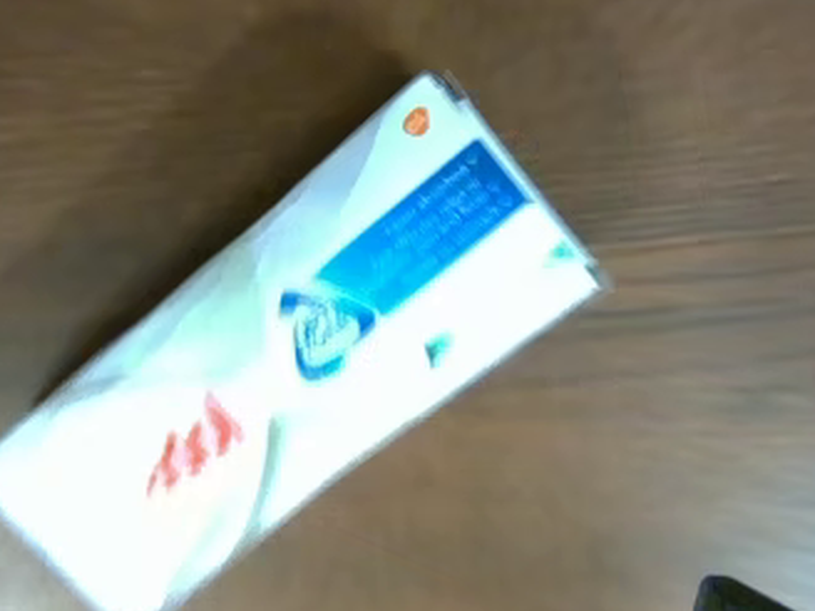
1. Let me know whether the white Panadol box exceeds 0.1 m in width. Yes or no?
no
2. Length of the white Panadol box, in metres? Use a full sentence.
Measured along its longest side, the white Panadol box is about 0.120 m.
